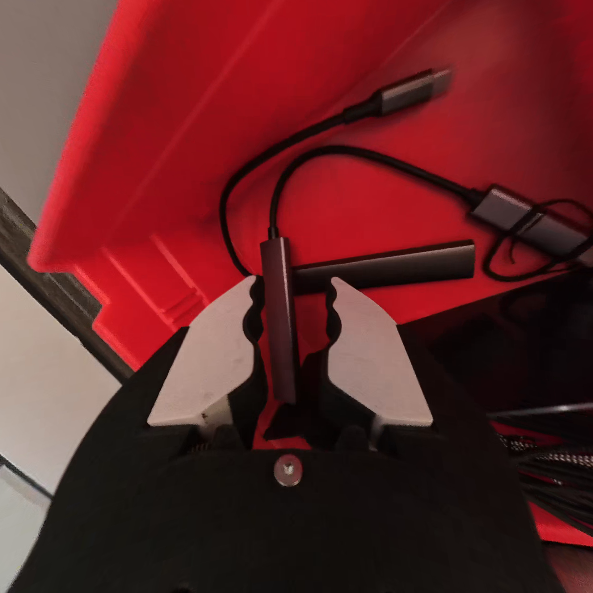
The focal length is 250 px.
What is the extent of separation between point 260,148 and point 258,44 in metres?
0.06

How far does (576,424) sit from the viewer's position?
134 mm

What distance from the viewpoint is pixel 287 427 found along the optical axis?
14.8 cm

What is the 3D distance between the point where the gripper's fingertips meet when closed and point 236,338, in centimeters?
6.5

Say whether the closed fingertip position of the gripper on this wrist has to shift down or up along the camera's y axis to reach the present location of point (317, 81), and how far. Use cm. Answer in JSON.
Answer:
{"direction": "up", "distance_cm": 7.5}

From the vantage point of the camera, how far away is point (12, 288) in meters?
1.81

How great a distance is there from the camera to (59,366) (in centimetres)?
184.8

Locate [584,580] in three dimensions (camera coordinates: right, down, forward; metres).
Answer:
(0.240, 0.236, 0.207)

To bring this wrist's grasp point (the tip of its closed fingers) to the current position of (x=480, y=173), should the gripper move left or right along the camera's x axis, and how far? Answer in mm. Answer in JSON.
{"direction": "right", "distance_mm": 88}

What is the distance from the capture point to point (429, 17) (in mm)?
100

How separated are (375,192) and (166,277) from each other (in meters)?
0.13

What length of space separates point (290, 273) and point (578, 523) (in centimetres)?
21.2

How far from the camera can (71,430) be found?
177.4cm

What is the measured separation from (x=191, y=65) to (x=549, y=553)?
1.281 ft

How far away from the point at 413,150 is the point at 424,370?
10.8 centimetres

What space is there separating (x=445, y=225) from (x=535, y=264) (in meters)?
0.05

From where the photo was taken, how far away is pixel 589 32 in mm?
84

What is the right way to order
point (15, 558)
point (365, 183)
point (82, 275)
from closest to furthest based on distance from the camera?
point (82, 275)
point (365, 183)
point (15, 558)

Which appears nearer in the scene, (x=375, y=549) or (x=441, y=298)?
(x=375, y=549)

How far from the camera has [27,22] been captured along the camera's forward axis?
16.1cm

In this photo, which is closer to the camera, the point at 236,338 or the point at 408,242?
the point at 236,338

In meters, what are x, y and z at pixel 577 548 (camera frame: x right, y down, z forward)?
(0.222, 0.200, 0.197)

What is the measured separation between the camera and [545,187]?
0.11 meters

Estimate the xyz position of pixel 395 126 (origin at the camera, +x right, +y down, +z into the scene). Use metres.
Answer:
(0.049, -0.083, 0.122)

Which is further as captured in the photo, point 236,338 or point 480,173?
point 480,173

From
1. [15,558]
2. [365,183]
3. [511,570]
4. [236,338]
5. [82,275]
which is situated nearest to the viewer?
[511,570]

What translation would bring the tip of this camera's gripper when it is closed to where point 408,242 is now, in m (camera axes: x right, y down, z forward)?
(0.065, -0.022, 0.000)
